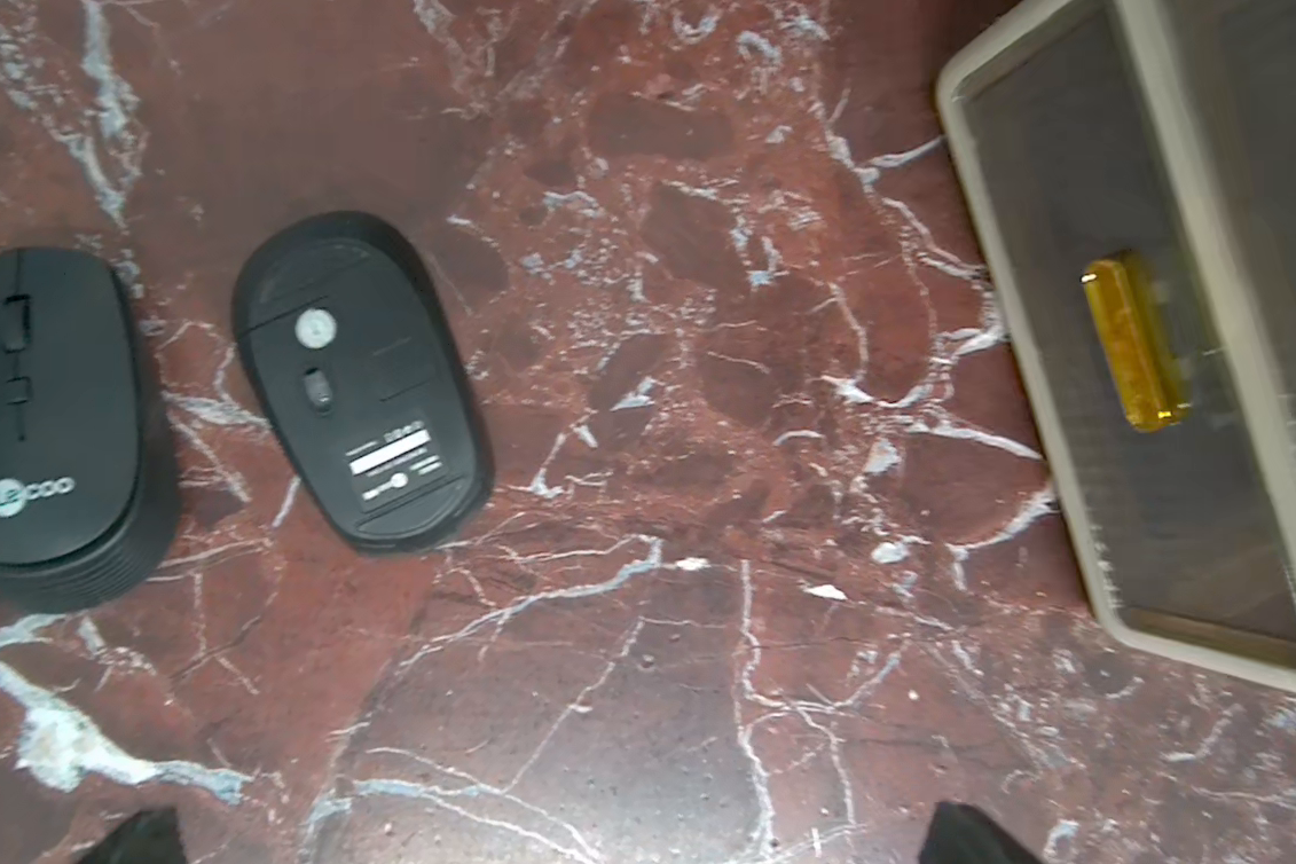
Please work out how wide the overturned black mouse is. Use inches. around 2.2 inches
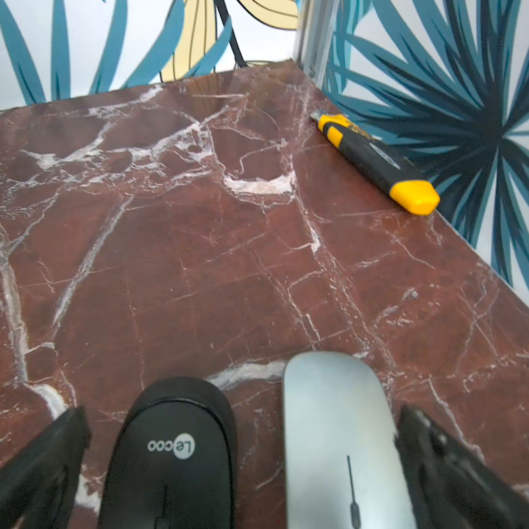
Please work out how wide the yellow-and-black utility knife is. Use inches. around 1.3 inches
